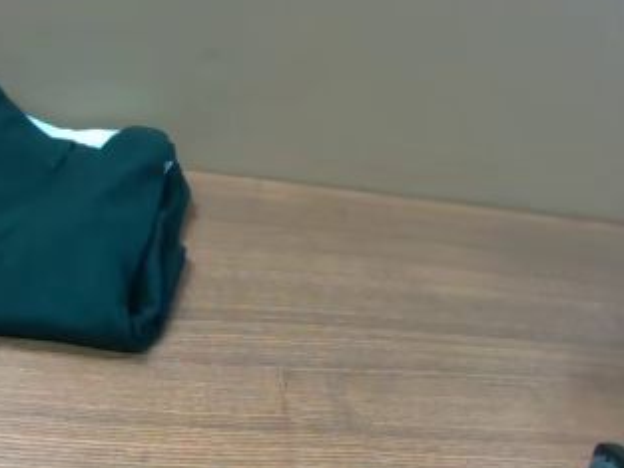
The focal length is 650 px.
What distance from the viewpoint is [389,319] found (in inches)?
18.32

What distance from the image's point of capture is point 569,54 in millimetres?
614

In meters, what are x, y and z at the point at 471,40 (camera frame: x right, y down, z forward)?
(0.142, -0.173, 0.592)

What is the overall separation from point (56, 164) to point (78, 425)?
0.830 ft

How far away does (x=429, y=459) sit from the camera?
1.154 ft

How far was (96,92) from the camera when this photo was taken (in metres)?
0.569

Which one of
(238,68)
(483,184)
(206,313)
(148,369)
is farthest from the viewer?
(483,184)

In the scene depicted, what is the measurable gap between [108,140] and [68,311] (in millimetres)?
202

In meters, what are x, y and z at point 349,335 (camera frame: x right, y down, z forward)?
(0.025, 0.069, 0.438)

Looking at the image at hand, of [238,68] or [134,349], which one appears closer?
[134,349]

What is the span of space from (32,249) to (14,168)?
131 mm

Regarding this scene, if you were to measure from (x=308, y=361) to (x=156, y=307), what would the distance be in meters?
0.100

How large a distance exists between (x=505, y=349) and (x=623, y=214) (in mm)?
347

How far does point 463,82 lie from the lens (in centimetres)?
61.3

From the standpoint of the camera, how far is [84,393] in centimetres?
33.8

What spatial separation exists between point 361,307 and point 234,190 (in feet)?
0.637

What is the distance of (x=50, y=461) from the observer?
0.968 ft

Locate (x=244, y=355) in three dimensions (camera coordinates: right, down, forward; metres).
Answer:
(-0.042, 0.075, 0.395)

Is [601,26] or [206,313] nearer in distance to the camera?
[206,313]

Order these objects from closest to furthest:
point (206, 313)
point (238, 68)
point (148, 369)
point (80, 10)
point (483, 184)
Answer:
point (148, 369) < point (206, 313) < point (80, 10) < point (238, 68) < point (483, 184)

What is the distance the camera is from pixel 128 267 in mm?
385

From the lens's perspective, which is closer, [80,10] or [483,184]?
[80,10]

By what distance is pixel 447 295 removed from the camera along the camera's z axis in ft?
1.679
